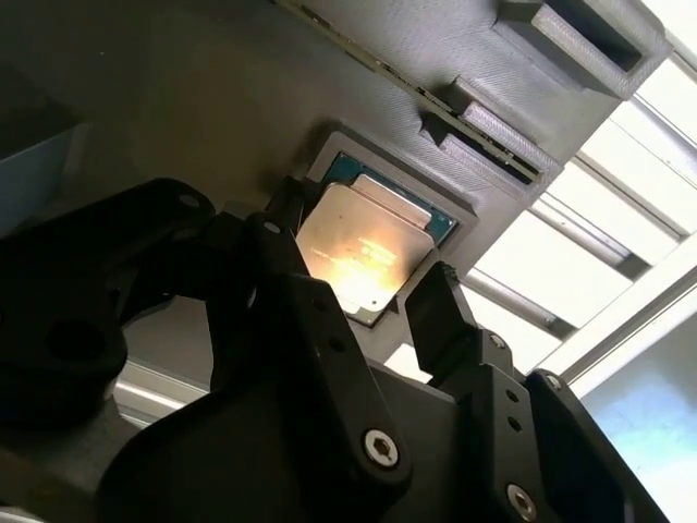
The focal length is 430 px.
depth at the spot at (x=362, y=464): 0.058m
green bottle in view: 0
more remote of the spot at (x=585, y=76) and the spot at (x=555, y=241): the spot at (x=555, y=241)
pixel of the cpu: (x=366, y=245)
